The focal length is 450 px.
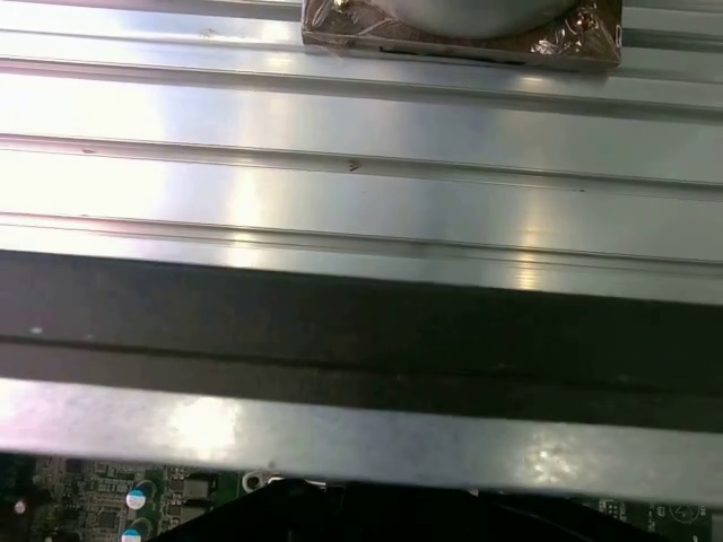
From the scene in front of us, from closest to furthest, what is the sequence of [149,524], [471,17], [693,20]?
[149,524] < [471,17] < [693,20]

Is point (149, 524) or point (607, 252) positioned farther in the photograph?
point (607, 252)

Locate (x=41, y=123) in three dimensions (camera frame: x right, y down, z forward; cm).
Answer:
(-15.9, -7.7, 22.3)

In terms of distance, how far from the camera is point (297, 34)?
0.228m

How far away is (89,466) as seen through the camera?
183 mm

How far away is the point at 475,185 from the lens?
0.227m

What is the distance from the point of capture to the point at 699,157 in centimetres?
22.6

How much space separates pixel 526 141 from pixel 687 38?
0.105 m

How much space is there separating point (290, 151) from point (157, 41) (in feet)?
0.296

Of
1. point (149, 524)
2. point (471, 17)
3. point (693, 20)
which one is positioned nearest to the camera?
point (149, 524)

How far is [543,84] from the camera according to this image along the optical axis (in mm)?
228

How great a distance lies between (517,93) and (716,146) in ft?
0.347

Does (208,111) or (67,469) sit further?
(208,111)

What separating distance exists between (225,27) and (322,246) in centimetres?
12.4

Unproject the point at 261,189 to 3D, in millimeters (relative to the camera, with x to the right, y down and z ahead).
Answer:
(-49, -44, 225)

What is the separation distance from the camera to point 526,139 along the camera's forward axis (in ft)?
0.743

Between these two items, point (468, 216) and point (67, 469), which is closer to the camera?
point (67, 469)

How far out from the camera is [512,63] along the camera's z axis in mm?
229

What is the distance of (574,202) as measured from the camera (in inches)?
8.91

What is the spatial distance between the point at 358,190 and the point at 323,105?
47 mm

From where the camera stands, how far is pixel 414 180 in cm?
22.7

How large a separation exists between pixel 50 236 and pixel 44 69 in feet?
0.283

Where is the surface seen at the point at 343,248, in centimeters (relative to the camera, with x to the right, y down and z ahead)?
(-0.7, -1.4, 22.6)
